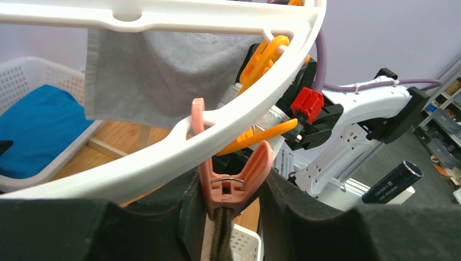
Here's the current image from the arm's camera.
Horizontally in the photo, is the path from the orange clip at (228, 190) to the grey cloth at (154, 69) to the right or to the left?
Left.

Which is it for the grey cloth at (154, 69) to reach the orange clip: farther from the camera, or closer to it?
Closer.

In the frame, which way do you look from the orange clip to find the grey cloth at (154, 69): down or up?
Up.

